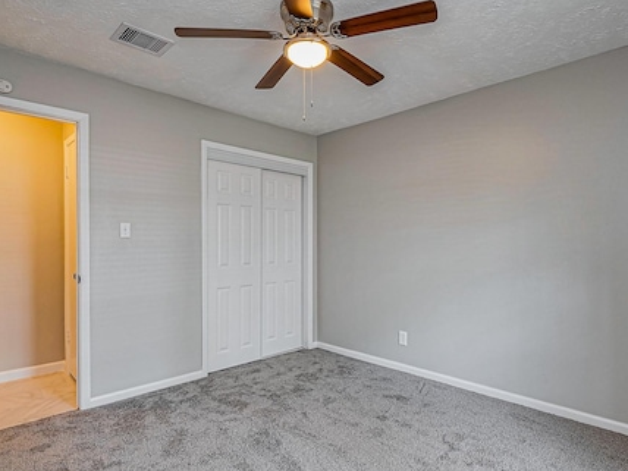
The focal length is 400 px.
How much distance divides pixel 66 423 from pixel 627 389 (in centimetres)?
359

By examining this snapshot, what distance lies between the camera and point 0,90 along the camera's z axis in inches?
100

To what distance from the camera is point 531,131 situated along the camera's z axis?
2.87 metres

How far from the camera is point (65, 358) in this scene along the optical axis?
149 inches

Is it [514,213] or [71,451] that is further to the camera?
[514,213]

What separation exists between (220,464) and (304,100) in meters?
2.71

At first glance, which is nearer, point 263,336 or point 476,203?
point 476,203

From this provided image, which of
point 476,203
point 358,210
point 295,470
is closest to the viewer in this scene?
point 295,470

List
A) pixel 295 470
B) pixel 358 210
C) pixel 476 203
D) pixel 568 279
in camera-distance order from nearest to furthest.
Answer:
pixel 295 470 < pixel 568 279 < pixel 476 203 < pixel 358 210

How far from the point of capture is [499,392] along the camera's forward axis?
118 inches

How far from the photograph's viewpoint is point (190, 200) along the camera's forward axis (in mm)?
3460

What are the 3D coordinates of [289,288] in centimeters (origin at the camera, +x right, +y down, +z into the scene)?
(-26, 59, 442)

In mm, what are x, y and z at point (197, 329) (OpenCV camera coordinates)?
(-1011, 820, 3494)

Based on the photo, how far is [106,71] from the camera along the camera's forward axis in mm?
2898

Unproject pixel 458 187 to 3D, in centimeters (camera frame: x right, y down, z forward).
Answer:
(119, -40, 327)

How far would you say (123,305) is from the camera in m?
3.05

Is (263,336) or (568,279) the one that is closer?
(568,279)

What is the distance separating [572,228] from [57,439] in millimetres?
3549

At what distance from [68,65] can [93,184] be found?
814 mm

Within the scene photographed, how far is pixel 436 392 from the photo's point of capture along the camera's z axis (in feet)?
10.3

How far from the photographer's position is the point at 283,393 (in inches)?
123

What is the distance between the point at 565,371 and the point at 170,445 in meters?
2.60

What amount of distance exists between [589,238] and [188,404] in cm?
302
